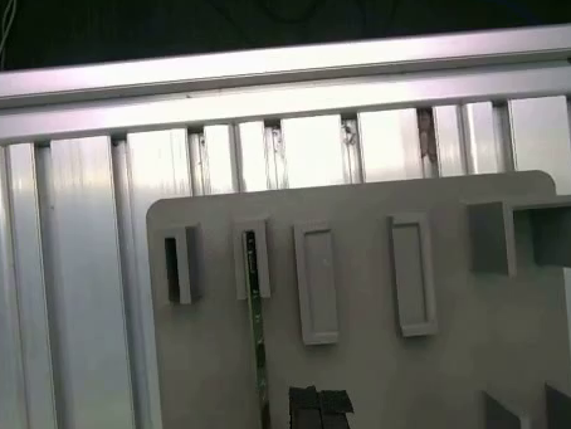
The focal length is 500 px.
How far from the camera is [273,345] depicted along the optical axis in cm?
24.7

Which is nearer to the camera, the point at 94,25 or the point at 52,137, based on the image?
the point at 52,137

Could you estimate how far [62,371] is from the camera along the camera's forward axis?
25.3 cm

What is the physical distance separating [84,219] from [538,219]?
0.23 m

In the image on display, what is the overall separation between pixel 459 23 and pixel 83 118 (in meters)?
1.05

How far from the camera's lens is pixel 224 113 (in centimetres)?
25.7

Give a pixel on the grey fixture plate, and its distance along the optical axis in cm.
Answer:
[449, 374], 24.7 cm

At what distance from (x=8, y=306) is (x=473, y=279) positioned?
9.32 inches

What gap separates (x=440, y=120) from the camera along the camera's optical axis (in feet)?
0.85

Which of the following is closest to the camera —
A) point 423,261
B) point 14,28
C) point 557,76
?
point 423,261

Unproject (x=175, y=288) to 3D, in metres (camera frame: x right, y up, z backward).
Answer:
(-0.051, -0.034, -0.230)

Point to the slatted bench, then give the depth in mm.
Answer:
[35,286], 253 mm

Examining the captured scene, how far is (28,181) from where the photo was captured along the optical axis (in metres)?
0.25

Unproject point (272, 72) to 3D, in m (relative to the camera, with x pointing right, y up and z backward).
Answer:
(-0.007, 0.073, -0.257)

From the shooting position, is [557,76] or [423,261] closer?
[423,261]

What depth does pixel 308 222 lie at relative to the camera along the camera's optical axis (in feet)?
0.81

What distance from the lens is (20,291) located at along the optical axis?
253 mm

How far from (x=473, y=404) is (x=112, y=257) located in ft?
0.65

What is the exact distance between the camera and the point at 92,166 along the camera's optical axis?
0.839 feet
